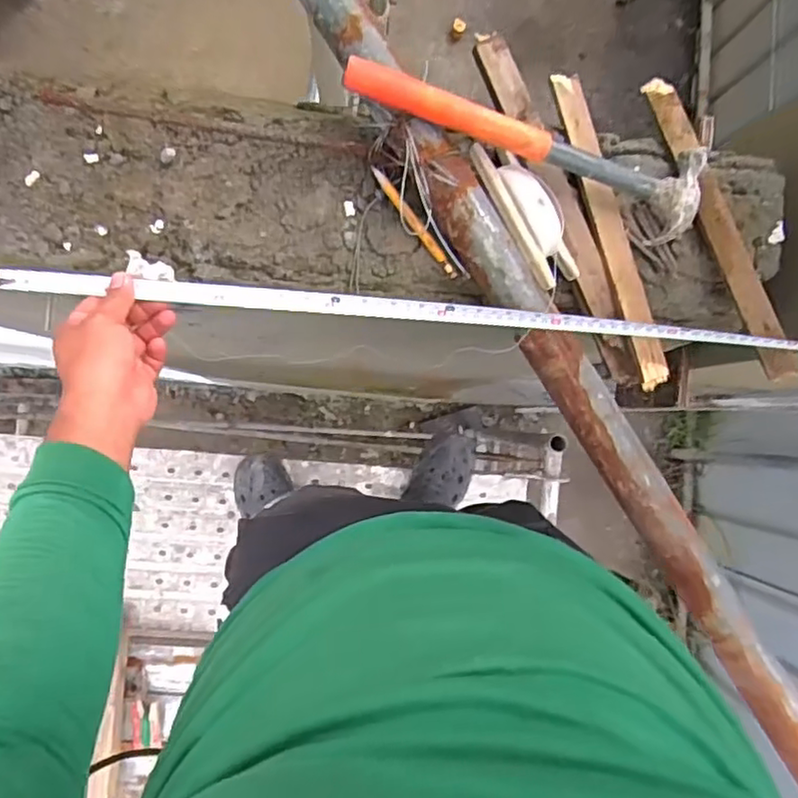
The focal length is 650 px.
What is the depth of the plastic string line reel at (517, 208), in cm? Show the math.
Opposite edges: (473, 144), (555, 286)
Real size across the line of sight ≈ 15.2 cm
Apparent size = √((555 − 473)² + (286 − 144)²) = 164 px
Distance = focal length × real size ÷ apparent size = 650 × 15.2 ÷ 164 = 60.2 cm
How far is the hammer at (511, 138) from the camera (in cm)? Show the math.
Opposite edges: (344, 86), (698, 180)
Real size across the line of sight ≈ 32.8 cm
Apparent size = √((698 − 344)² + (180 − 86)²) = 366 px
Distance = focal length × real size ÷ apparent size = 650 × 32.8 ÷ 366 = 58.3 cm
